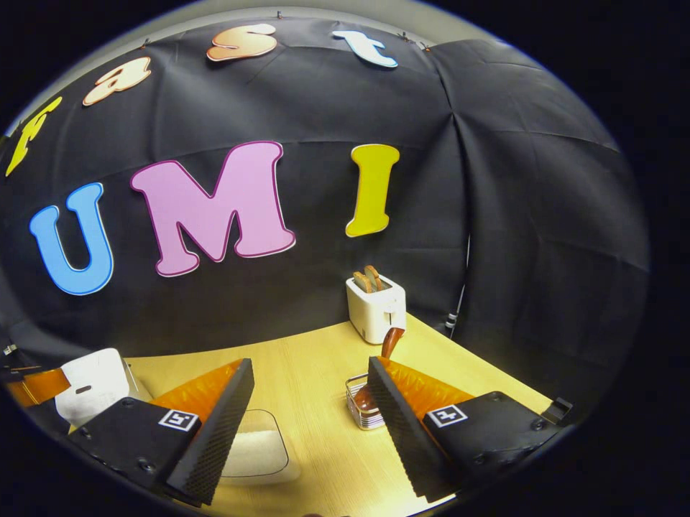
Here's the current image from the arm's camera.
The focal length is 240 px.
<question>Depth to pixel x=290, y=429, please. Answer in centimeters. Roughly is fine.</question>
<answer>Roughly 33 centimeters.</answer>
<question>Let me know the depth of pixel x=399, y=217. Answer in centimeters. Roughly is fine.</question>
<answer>Roughly 72 centimeters.</answer>
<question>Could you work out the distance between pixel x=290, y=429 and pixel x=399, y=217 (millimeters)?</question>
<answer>Roughly 716 millimeters.</answer>
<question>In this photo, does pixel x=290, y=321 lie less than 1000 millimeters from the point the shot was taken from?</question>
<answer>Yes.</answer>
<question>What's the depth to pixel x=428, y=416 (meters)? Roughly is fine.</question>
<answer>Roughly 0.07 meters.</answer>
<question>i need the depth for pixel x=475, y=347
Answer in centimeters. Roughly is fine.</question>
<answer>Roughly 72 centimeters.</answer>
